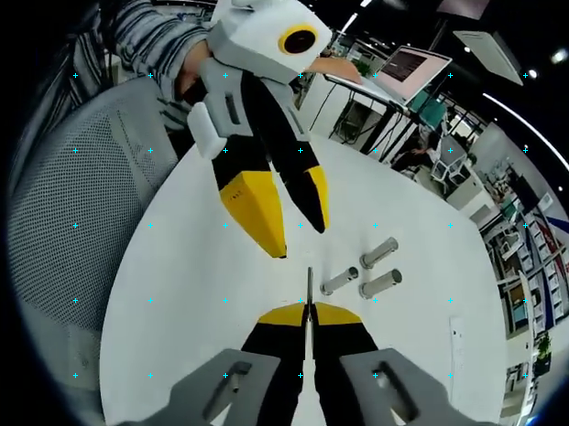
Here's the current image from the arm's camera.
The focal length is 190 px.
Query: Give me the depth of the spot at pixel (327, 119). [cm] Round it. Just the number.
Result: 176
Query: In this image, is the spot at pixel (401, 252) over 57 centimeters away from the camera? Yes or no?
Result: no
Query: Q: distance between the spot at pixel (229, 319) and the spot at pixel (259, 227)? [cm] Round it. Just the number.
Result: 14
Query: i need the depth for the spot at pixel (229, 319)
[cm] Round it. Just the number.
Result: 18
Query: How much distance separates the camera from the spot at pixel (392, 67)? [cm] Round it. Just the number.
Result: 48
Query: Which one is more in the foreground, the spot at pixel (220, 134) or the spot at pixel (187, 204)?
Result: spot at pixel (220, 134)
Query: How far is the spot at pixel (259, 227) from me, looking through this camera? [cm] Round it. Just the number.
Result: 10
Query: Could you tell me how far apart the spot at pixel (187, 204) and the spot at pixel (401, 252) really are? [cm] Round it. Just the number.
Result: 37
